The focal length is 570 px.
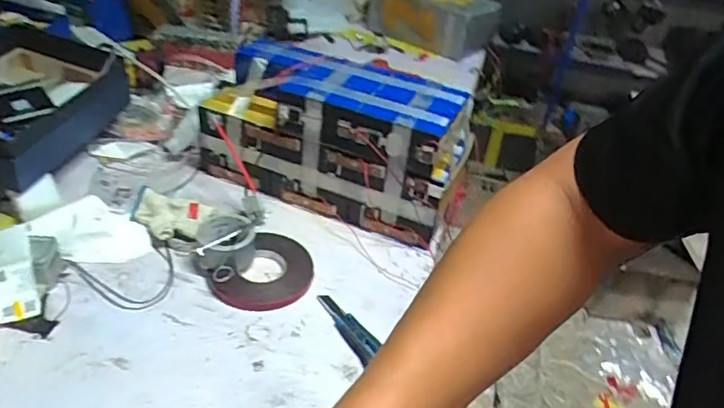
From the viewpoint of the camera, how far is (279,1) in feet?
6.98

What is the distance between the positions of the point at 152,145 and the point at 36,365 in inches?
23.69

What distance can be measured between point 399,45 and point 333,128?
985mm

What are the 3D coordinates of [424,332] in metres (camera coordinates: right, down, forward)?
(0.036, 0.074, 0.329)

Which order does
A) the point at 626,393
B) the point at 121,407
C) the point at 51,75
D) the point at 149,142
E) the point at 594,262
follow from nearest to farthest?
the point at 594,262, the point at 121,407, the point at 149,142, the point at 51,75, the point at 626,393

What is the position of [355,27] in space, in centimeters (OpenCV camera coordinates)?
(-2.3, -62.6, 203.1)

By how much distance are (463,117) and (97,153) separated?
76.6cm

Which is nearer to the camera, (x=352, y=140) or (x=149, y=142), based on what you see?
(x=352, y=140)

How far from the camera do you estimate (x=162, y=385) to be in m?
0.75

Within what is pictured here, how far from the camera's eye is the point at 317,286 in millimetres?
931

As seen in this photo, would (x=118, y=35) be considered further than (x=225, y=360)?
Yes

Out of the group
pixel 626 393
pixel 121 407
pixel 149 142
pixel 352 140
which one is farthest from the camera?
pixel 626 393

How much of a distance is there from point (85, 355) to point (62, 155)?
58.2cm

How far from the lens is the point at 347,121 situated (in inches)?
38.04

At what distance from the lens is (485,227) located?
0.37 metres

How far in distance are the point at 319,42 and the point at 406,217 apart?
1173 mm

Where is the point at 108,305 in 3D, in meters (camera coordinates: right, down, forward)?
(-0.389, 0.156, 0.856)

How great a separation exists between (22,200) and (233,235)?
0.40 metres

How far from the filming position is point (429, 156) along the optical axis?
0.93m

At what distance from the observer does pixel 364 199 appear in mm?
1031

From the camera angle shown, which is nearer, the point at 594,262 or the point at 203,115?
the point at 594,262

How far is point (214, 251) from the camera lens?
892 mm

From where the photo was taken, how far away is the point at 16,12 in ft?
4.72
